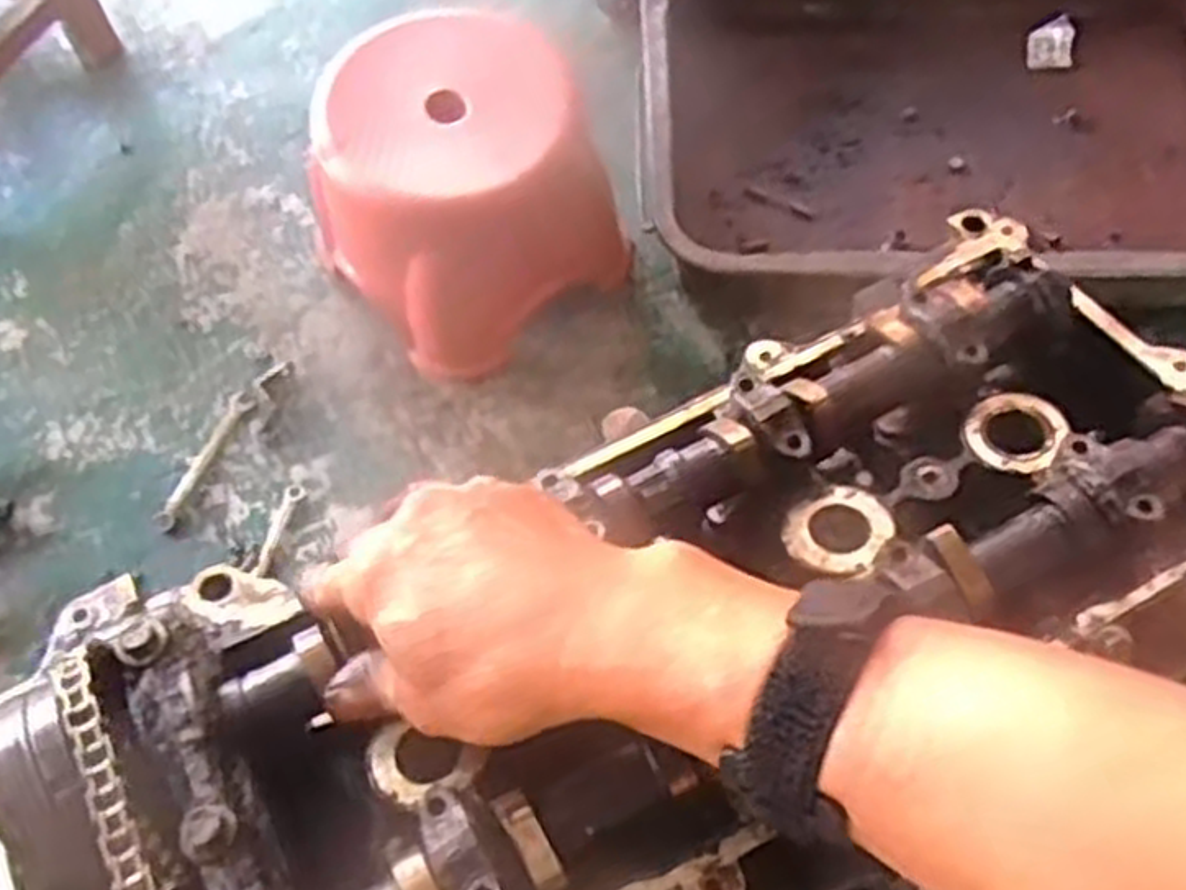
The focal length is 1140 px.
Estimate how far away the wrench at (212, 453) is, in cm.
102.2
